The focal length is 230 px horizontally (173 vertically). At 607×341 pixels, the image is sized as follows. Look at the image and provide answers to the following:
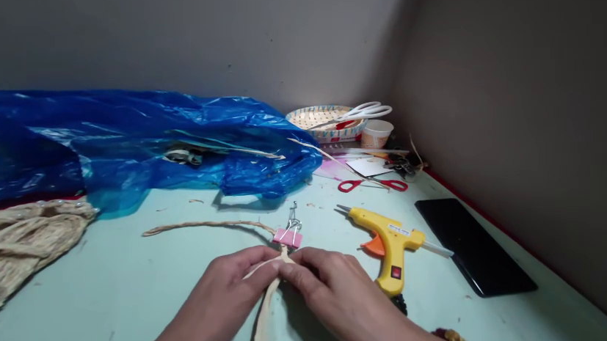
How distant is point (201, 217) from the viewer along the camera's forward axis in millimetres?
350

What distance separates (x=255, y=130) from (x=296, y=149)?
0.113m

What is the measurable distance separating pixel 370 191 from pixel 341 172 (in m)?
0.074

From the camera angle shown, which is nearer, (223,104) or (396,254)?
(396,254)

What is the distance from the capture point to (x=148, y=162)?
40.1cm

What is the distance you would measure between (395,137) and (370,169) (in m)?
0.158

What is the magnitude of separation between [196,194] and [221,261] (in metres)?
0.193

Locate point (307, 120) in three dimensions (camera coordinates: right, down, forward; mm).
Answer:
(12, -157, 525)

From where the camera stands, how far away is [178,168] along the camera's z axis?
1.346ft

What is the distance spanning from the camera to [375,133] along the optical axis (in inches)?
18.10

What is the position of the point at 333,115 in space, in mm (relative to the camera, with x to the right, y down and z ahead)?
(73, -179, 534)

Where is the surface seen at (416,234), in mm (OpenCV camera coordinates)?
(146, 109, 297)

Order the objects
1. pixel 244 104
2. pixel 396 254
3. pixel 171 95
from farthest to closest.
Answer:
1. pixel 244 104
2. pixel 171 95
3. pixel 396 254

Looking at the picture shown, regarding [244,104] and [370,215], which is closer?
[370,215]

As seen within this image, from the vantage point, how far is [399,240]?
28.9cm

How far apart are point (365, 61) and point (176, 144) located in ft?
1.515

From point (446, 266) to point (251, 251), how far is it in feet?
0.753

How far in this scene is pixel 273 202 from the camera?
37.5 cm

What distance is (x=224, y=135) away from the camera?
453mm

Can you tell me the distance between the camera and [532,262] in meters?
0.274

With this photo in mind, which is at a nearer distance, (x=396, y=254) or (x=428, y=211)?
(x=396, y=254)

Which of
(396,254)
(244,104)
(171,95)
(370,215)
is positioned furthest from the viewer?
(244,104)

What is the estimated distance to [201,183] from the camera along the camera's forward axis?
409 millimetres
